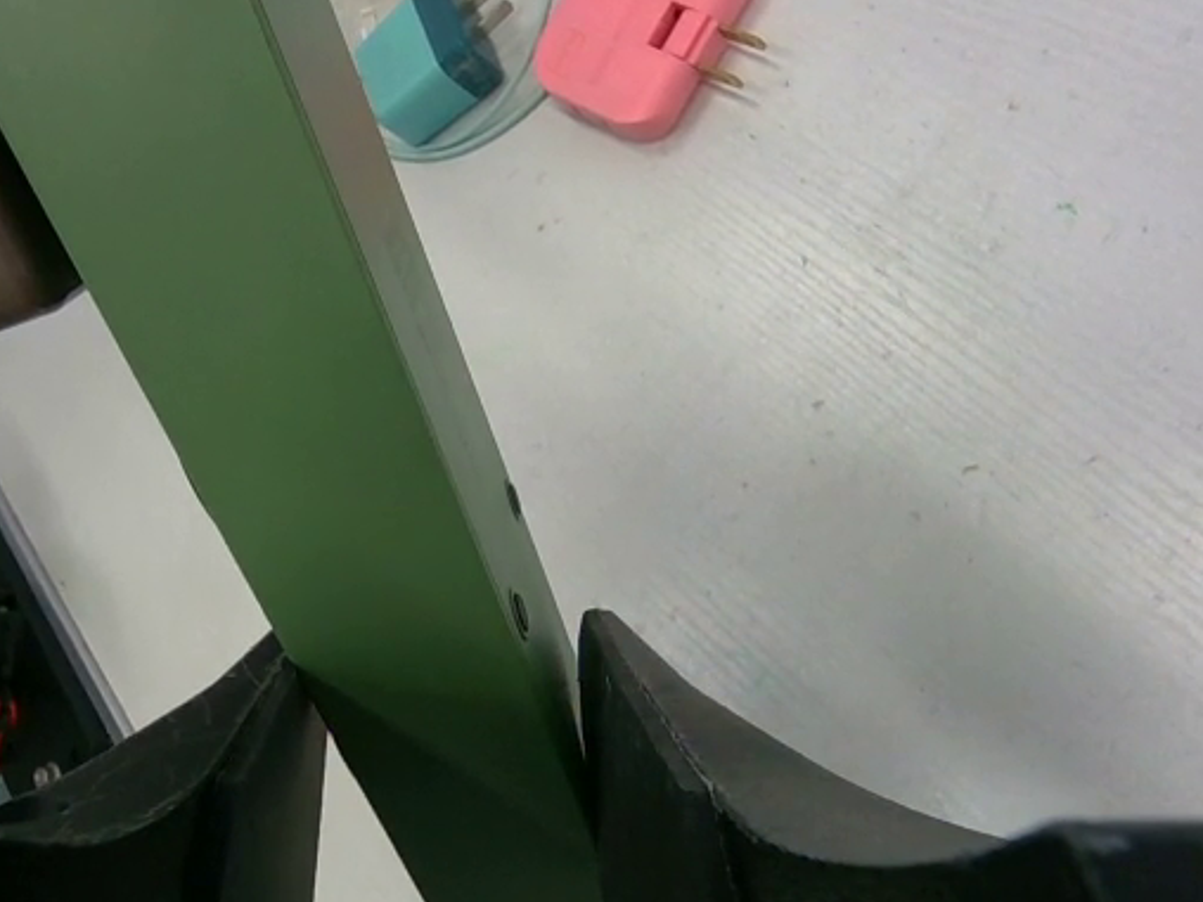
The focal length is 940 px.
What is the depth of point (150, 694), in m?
0.428
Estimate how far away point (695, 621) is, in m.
0.283
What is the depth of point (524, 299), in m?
0.329
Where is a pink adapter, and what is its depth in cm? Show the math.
Position in the image: (638, 31)
Edges: (541, 40), (758, 40)
Apparent span = 758 - 541 = 217 px
True span: about 7.1 cm
Depth = focal length * true span / apparent span = 940 * 7.1 / 217 = 30.8 cm
